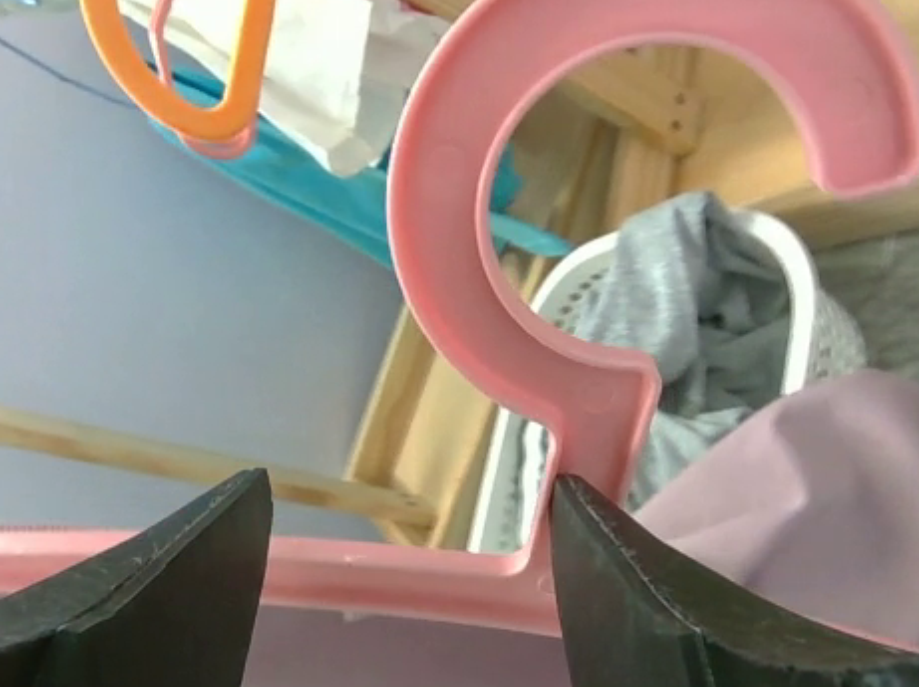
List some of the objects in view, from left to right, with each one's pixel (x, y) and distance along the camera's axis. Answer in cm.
1. gray cloth: [684, 287]; 40.0 cm
2. white laundry basket: [824, 341]; 37.6 cm

